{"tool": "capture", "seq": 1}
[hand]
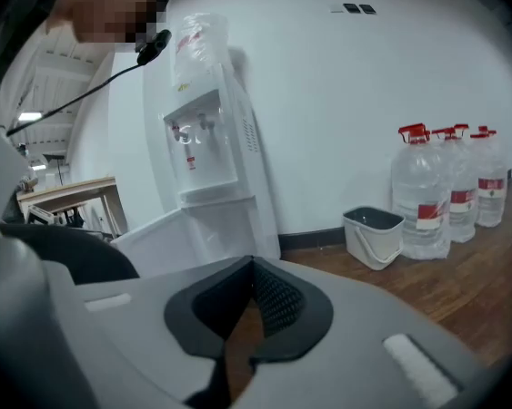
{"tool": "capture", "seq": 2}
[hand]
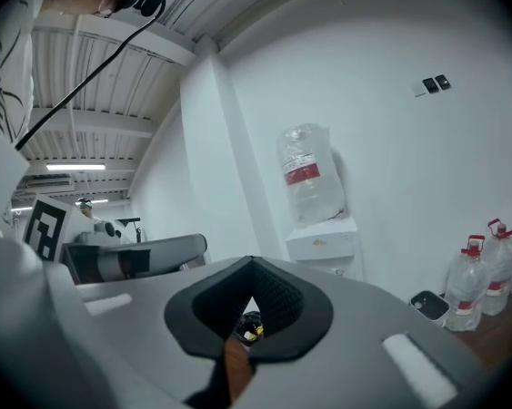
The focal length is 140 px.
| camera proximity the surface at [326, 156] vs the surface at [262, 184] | surface at [326, 156] |
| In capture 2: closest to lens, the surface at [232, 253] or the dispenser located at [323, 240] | dispenser located at [323, 240] |
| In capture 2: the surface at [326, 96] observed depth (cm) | 63.8 |
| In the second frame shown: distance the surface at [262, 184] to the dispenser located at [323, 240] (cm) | 59.0 |
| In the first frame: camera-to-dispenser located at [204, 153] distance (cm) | 41.1 |
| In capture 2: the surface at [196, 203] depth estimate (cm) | 105.6 |
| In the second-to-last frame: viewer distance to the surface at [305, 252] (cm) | 67.2 |
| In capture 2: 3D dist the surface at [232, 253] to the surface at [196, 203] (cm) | 48.7 |
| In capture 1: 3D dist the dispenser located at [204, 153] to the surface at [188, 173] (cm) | 9.5 |
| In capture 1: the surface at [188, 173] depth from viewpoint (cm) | 44.5 |
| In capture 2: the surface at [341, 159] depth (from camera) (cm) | 66.9 |
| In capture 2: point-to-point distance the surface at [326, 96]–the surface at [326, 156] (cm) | 49.9 |
